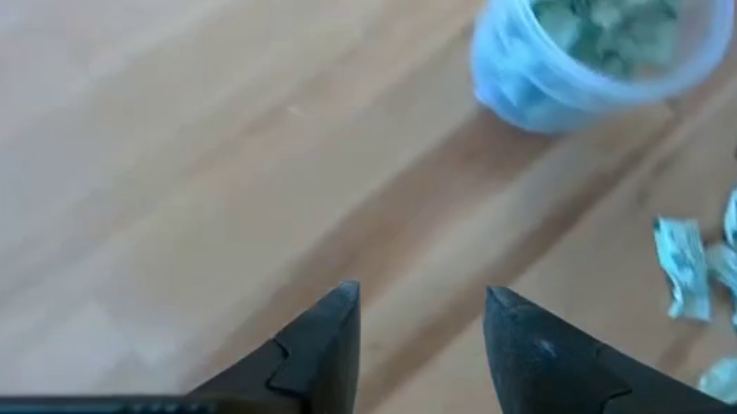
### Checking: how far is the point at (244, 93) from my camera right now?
9.9 inches.

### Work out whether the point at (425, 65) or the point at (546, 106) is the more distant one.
The point at (425, 65).

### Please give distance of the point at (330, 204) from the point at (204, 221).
2.5 inches.

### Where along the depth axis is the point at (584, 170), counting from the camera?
10.6 inches.

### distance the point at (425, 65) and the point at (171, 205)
6.3 inches.

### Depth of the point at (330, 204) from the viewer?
9.7 inches.

